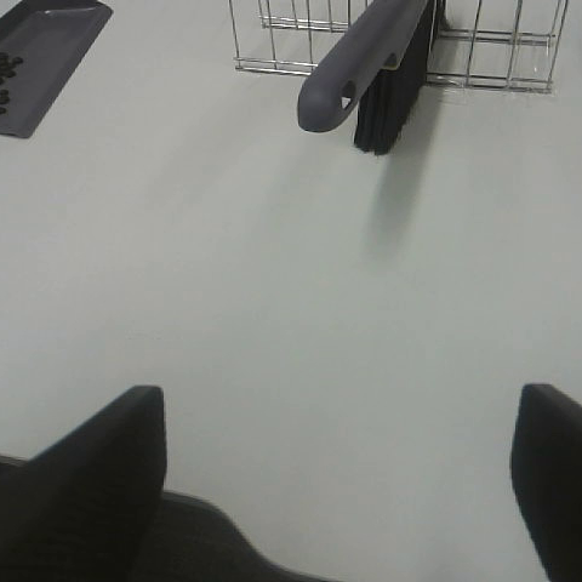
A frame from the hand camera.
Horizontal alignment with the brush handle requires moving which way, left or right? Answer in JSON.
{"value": "right"}
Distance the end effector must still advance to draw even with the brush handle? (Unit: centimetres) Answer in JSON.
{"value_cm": 30.1}
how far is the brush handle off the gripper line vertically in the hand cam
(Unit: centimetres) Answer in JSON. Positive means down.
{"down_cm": -6.9}
